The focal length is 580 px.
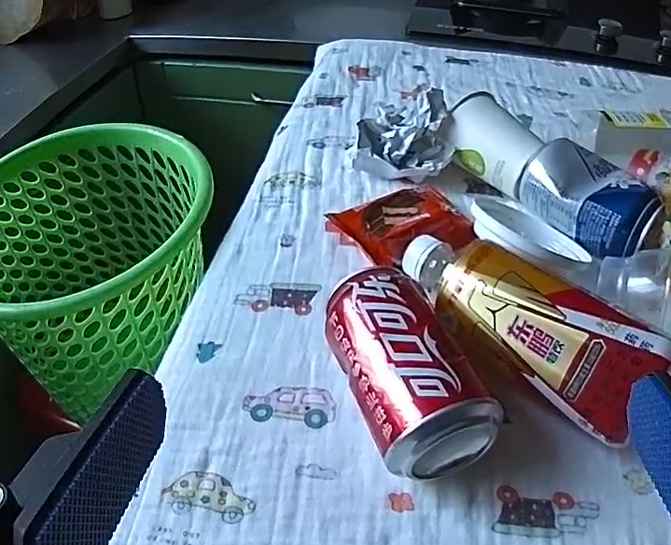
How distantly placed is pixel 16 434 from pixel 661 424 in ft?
2.637

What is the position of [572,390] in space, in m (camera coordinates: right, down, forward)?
(0.120, 0.063, 0.275)

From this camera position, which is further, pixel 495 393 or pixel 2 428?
pixel 2 428

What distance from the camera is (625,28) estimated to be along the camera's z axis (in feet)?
2.744

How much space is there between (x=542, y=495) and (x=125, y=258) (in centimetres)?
52.9

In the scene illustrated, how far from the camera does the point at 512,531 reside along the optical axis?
0.268m

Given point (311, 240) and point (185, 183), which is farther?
point (185, 183)

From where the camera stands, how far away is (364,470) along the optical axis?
11.82 inches

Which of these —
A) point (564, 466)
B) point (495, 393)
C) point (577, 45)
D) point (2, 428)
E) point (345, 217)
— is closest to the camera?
point (564, 466)

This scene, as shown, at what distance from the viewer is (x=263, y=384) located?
0.344 meters

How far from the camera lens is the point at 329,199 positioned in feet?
1.554

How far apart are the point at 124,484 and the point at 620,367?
243 millimetres

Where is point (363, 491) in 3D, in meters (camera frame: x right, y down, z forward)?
(0.013, 0.117, 0.292)

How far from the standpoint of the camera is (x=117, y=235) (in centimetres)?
63.0

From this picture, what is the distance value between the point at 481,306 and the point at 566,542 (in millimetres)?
140

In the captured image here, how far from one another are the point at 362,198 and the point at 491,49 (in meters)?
0.404

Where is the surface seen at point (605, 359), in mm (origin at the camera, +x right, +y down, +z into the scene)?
(134, 46, 265)

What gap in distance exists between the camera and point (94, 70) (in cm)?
76.4

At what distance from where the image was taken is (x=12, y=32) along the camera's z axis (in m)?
0.819

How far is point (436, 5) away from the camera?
870 mm

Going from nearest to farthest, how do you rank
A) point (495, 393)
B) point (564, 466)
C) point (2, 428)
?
point (564, 466) < point (495, 393) < point (2, 428)

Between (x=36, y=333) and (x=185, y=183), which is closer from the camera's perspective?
(x=36, y=333)

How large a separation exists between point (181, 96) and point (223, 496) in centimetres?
74.4
